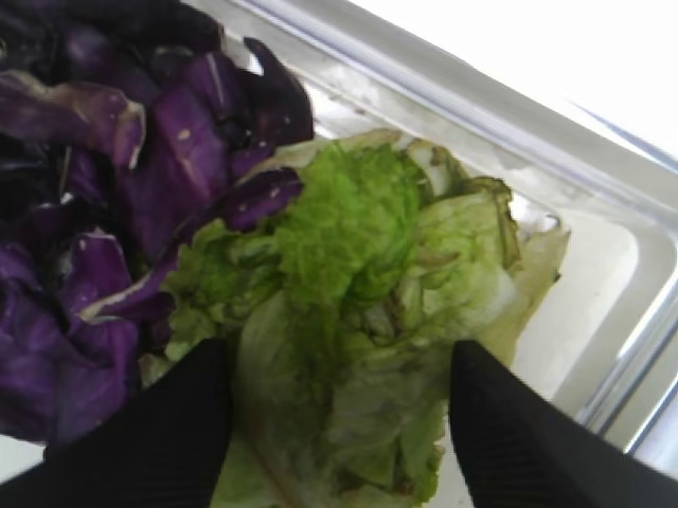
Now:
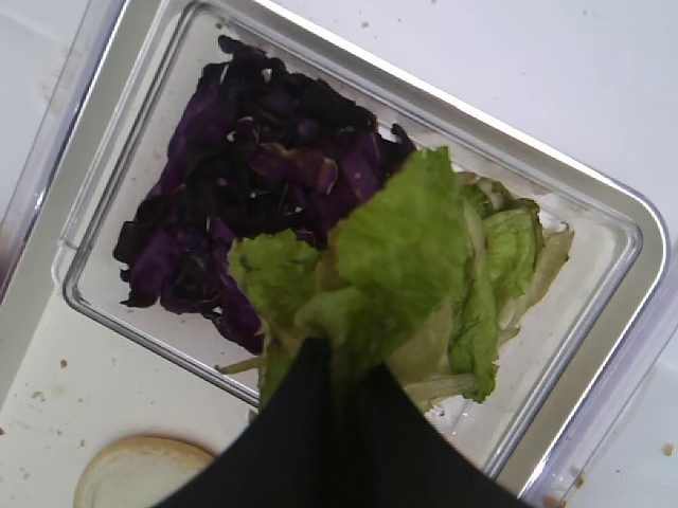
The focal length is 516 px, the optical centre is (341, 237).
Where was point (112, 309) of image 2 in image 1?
out of view
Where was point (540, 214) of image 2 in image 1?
[513, 203]
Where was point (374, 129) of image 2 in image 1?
[218, 49]
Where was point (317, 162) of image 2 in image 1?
[115, 109]
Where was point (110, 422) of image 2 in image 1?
out of view
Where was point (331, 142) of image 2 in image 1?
[140, 73]
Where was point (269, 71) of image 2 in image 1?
out of view
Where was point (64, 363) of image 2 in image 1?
out of view
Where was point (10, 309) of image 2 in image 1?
out of view
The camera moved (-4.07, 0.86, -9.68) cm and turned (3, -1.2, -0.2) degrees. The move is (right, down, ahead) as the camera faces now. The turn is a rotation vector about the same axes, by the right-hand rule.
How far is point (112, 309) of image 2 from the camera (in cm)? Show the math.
In image 1: out of view, so can't triangulate
Depth ~ 26.4 cm
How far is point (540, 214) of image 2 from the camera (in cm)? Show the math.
In image 1: (513, 203)
Lens distortion: small
With the camera's turn undone = (513, 203) rotated by (-3, 1.2, 0.2) degrees = (525, 231)
Shift in y = 231 - 214 = 17 px
Pixels from centre = 231 - 237 = -6 px
Depth = (focal length * move down - pixels from centre * move ahead) / shift = (516 * 0.86 - (-6) * (-9.68)) / 17 = (443.76 - 58.08) / 17 = 385.68 / 17 = 22.7 cm
